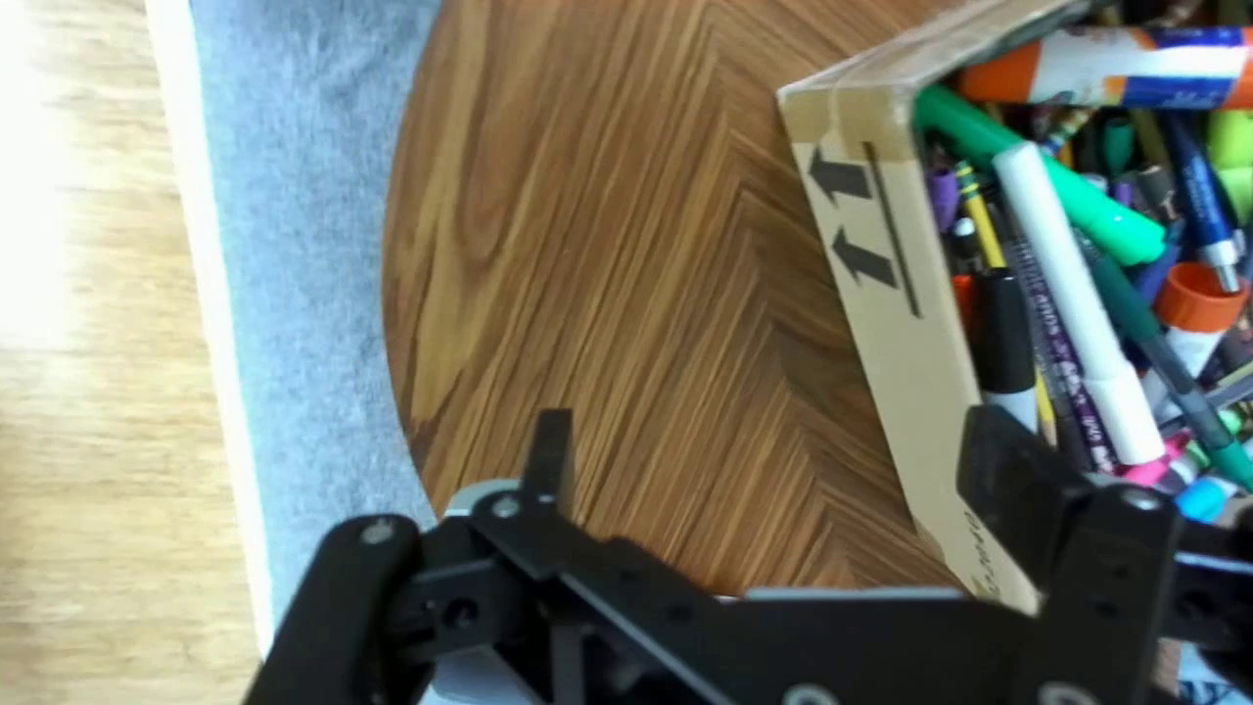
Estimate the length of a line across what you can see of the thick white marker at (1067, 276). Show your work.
True size: about 13.2 cm
Endpoints: (1015, 148), (1142, 462)
Size in the image = sqrt((1142 - 1015)^2 + (462 - 148)^2) = 339 px
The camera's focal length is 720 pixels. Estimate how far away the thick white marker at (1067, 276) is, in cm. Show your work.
Depth = focal length * true size / size in the image = 720 * 13.2 / 339 = 28.0 cm
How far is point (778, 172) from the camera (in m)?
0.30
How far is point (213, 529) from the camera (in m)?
1.21
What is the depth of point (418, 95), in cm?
28.1
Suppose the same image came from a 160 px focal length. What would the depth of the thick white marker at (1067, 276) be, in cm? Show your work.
Depth = focal length * true size / size in the image = 160 * 13.2 / 339 = 6.2 cm
